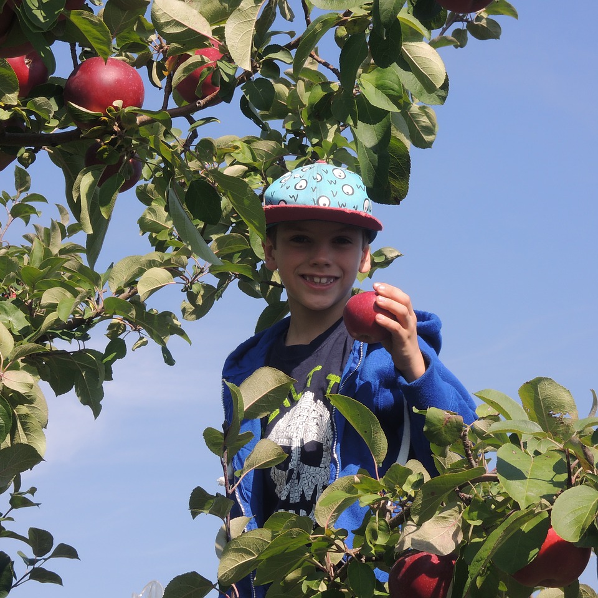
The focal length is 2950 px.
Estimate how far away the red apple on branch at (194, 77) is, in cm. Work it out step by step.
Edges: (197, 49), (197, 101)
True size ≈ 6.7 cm
Apparent size = 101 − 49 = 52 px
Distance = focal length × true size ÷ apparent size = 2950 × 6.7 ÷ 52 = 380.1 cm
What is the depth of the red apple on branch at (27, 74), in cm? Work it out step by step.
Edges: (13, 57), (26, 97)
True size ≈ 5.4 cm
Apparent size = √((26 − 13)² + (97 − 57)²) = 42 px
Distance = focal length × true size ÷ apparent size = 2950 × 5.4 ÷ 42 = 379.3 cm
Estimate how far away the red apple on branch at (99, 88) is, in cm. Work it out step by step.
Edges: (63, 88), (144, 88)
True size ≈ 10.1 cm
Apparent size = 144 − 63 = 81 px
Distance = focal length × true size ÷ apparent size = 2950 × 10.1 ÷ 81 = 367.8 cm
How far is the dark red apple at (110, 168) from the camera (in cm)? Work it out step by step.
Edges: (85, 157), (140, 178)
True size ≈ 7.5 cm
Apparent size = √((140 − 85)² + (178 − 157)²) = 59 px
Distance = focal length × true size ÷ apparent size = 2950 × 7.5 ÷ 59 = 375.0 cm
